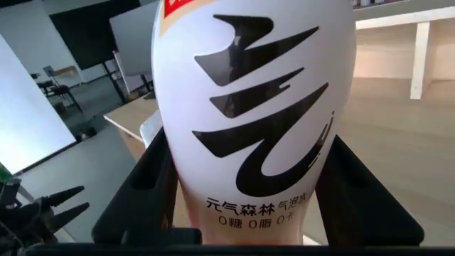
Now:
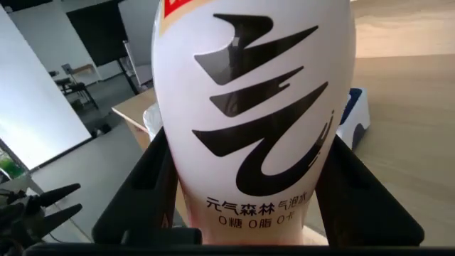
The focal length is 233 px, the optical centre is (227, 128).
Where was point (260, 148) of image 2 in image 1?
on the gripper
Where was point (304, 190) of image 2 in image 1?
on the gripper
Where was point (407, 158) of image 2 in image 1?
hidden
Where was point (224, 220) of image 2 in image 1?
on the gripper
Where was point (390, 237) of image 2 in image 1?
on the gripper
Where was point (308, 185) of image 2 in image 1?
on the gripper
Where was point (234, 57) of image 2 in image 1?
on the gripper
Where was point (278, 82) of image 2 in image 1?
on the gripper
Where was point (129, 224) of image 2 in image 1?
on the gripper
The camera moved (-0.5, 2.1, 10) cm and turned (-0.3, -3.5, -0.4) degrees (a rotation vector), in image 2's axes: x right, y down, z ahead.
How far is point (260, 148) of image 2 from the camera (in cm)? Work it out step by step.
Match in image 1: it moves with the camera, so can't triangulate
Depth by eye ≈ 7.1 cm
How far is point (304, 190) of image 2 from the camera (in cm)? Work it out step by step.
Match in image 1: it moves with the camera, so can't triangulate
Depth by eye ≈ 8.6 cm
